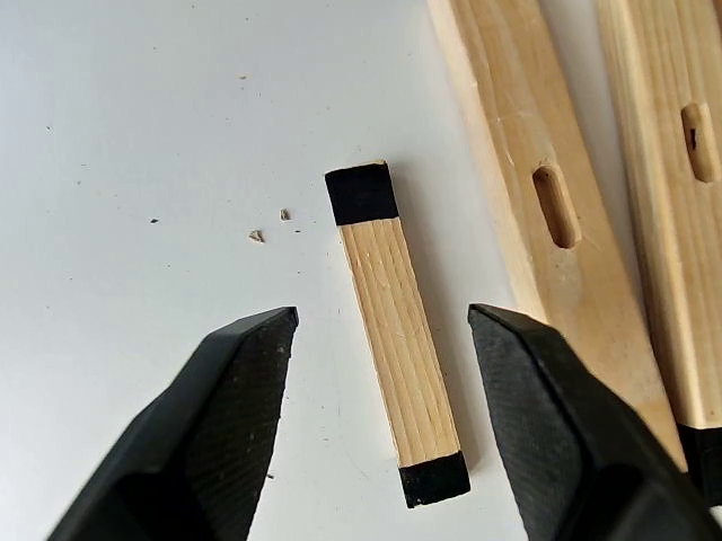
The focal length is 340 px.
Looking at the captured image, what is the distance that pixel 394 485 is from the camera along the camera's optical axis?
14.4 cm

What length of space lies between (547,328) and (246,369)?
64 mm

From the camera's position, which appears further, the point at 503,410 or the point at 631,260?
the point at 631,260

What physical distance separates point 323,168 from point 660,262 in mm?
146

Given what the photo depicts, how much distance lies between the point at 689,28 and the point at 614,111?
4.1 cm

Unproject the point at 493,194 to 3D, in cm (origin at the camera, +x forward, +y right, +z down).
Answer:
(14.5, 5.1, -4.2)

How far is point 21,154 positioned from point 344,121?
144 mm

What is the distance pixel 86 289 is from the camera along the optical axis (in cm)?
14.8

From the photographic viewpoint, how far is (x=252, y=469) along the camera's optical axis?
7.2 cm

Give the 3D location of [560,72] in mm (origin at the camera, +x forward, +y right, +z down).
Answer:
(139, 76, -89)

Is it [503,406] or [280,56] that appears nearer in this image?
[503,406]

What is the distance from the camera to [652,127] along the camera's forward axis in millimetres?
136

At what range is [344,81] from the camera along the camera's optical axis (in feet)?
0.497

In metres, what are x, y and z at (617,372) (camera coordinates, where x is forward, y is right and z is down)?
(0.131, 0.094, 0.031)

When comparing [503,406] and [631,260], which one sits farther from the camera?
[631,260]

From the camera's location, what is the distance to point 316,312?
0.487ft

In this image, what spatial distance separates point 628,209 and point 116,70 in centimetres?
23.5

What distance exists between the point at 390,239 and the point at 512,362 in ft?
0.269

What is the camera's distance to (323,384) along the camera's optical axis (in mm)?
146

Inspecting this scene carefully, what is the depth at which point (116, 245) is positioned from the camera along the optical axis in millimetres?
150

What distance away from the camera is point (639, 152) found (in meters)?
0.142
